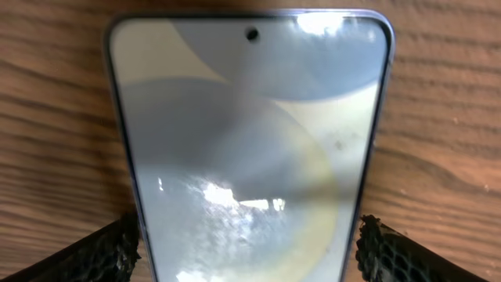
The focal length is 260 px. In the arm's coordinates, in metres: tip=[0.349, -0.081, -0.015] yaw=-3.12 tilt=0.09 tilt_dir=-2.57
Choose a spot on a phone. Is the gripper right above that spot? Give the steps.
Phone: pixel (247, 90)
Spot straight below the gripper: (248, 231)
Error right in the picture: about -0.001 m
Error up in the picture: about 0.052 m
Picture right, in the arm's axes = (cos(yaw), sin(yaw)) = (cos(-3.12), sin(-3.12)) = (-1.000, -0.022)
Picture up, in the arm's axes = (-sin(yaw), cos(yaw)) = (0.022, -1.000)
Move = error right * picture right + error up * picture up = -0.001 * (-1.000, -0.022) + 0.052 * (0.022, -1.000) = (0.002, -0.052) m
Goal = tip + move = (0.349, -0.081) + (0.002, -0.052) = (0.351, -0.133) m
Distance to move = sqrt(0.002^2 + (-0.052)^2) = 0.052 m
Lined up (within 0.02 m)? 0.052 >= 0.02, so no
